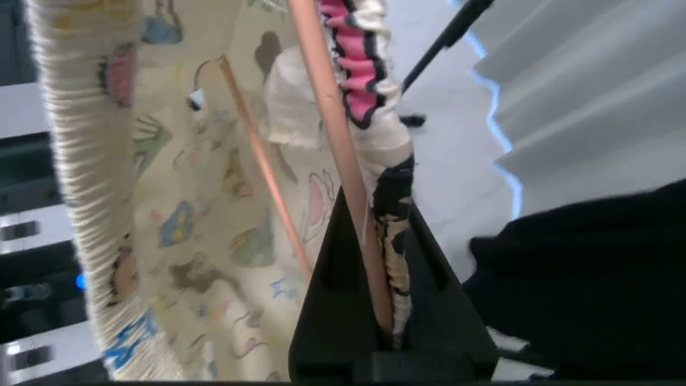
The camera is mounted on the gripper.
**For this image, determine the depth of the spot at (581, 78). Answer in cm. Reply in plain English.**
The distance from the camera to the spot at (581, 78) is 107.2 centimetres.

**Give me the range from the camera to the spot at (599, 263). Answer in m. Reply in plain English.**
In this image, the depth of the spot at (599, 263) is roughly 0.529 metres.

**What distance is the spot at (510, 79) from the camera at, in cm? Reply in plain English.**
In this image, the depth of the spot at (510, 79) is roughly 135.0 centimetres.

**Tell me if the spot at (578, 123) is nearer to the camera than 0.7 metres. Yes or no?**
No

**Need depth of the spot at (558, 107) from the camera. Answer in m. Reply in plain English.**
The camera sees the spot at (558, 107) at a depth of 1.163 metres.

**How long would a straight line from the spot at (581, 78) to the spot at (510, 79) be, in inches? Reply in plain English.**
Straight-line distance, the spot at (581, 78) to the spot at (510, 79): 12.0 inches.

